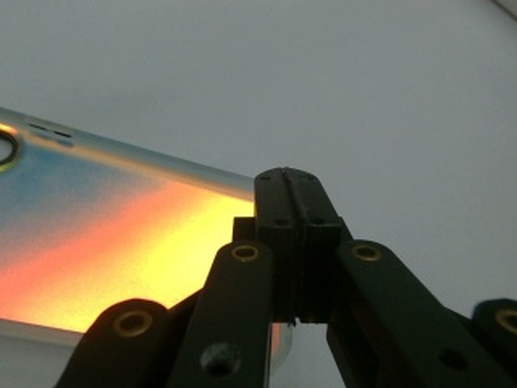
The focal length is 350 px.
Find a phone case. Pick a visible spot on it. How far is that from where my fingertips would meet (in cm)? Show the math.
Where the fingertips would meet: pixel (278, 200), depth: about 11.2 cm
Phone case: pixel (62, 230), depth: about 12.8 cm
Forward = object depth - fingertip depth = 12.8 - 11.2 = 1.6 cm
Right of the fingertips: about -7.8 cm
Down from the fingertips: about 1.1 cm
Straight-line distance = sqrt(forward^2 + right^2 + down^2) = sqrt(1.6^2 + (-7.8)^2 + 1.1^2) = 8.0 cm
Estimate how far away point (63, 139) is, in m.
0.145
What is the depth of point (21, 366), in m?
0.105
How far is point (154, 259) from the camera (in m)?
0.132
